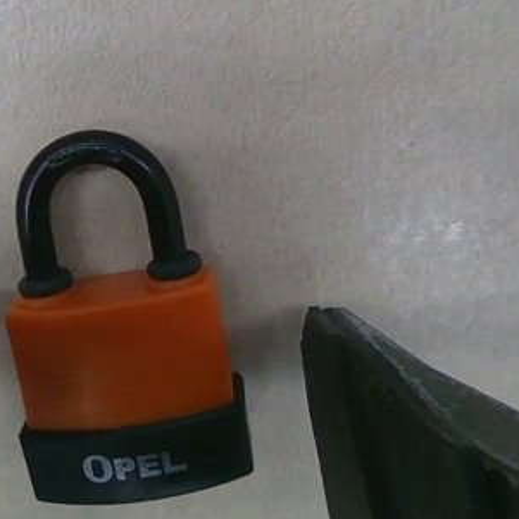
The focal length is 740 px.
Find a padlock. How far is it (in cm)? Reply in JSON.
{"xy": [133, 433], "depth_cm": 14.2}
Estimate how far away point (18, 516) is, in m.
0.18
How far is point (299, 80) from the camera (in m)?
0.14
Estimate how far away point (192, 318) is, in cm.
14.2
